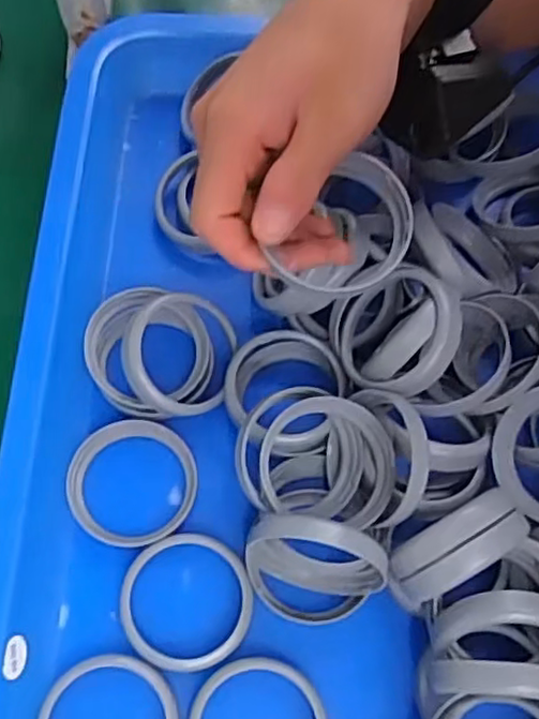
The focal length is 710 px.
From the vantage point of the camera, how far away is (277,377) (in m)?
0.36

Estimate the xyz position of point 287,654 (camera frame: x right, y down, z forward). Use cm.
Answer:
(0.8, 13.1, 30.8)

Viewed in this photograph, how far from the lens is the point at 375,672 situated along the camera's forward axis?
308 mm

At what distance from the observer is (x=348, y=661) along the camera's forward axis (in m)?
0.31

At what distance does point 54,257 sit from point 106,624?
0.596 feet

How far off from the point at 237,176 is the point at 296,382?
0.12 meters

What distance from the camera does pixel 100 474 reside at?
13.41 inches

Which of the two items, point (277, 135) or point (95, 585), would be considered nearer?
point (277, 135)

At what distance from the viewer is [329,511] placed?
0.32 meters

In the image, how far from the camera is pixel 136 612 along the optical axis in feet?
1.01

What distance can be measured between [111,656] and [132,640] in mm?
11

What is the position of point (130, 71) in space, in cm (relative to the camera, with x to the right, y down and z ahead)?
(-7.9, -16.3, 41.2)

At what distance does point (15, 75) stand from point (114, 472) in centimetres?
32.8

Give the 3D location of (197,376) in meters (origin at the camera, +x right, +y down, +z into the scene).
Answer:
(-0.036, 0.009, 0.351)

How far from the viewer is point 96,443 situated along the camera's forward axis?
1.094 ft

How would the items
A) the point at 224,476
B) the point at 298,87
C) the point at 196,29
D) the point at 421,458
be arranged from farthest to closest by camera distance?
the point at 196,29
the point at 224,476
the point at 421,458
the point at 298,87

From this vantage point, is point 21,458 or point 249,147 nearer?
point 249,147

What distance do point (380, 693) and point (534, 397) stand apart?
14.5cm

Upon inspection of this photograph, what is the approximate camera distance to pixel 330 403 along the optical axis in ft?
1.02

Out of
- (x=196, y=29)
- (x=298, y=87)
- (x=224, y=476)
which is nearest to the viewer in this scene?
(x=298, y=87)

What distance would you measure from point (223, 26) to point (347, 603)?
31.5 cm

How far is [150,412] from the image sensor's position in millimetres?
339
